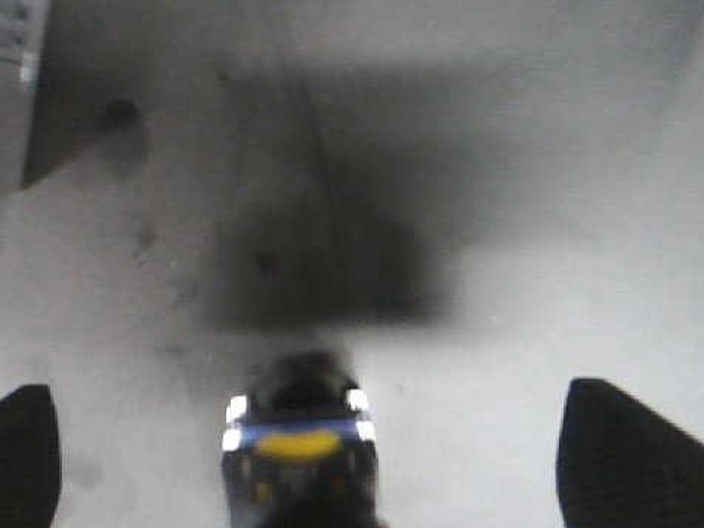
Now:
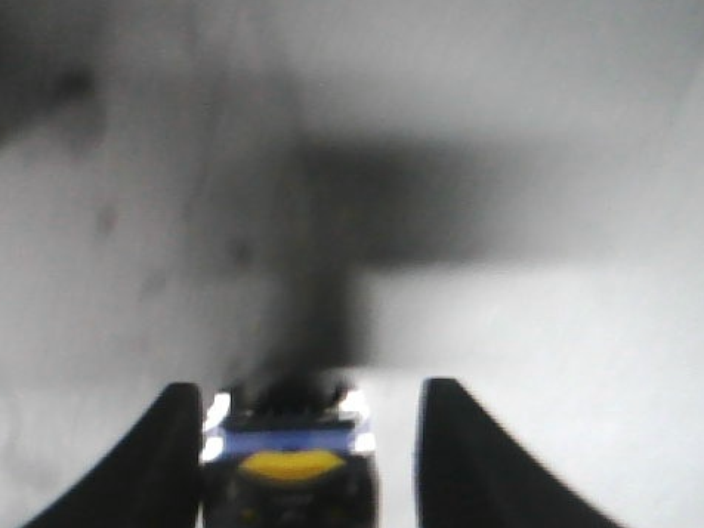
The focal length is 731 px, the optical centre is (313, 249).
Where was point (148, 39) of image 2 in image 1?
[185, 71]
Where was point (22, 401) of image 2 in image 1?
[68, 401]
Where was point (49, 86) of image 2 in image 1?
[97, 114]
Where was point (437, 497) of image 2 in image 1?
on the gripper
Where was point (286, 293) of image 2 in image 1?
[309, 301]
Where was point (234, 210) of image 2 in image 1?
[261, 224]
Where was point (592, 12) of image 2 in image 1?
[586, 42]
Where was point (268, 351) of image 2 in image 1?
[293, 355]
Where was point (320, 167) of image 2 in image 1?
[339, 185]
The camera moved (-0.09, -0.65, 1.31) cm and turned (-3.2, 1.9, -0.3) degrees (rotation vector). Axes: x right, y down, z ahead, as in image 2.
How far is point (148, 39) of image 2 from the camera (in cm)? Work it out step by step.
Same point in image 1: (185, 71)
Lens distortion: small
Without the rotation = (185, 71) rotated by (3.2, -1.9, 0.3) degrees = (159, 25)
Parallax in y = 25 - 39 = -14 px
Pixels from centre = 25 - 249 = -224 px
Depth = (focal length · move down - pixels from centre · move ahead) / parallax = (731 · (-0.65) - (-224) · 1.31) / (-14) = (-475.15 - (-293.44)) / (-14) = -181.71 / (-14) = 13.0 cm
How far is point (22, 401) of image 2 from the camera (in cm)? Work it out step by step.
Same point in image 1: (68, 401)
Lens distortion: small
Without the rotation = (68, 401) rotated by (3.2, -1.9, 0.3) degrees = (43, 359)
Parallax in y = 359 - 401 = -42 px
Pixels from centre = 359 - 249 = 110 px
Depth = (focal length · move down - pixels from centre · move ahead) / parallax = (731 · (-0.65) - 110 · 1.31) / (-42) = (-475.15 - 144.1) / (-42) = -619.25 / (-42) = 14.7 cm
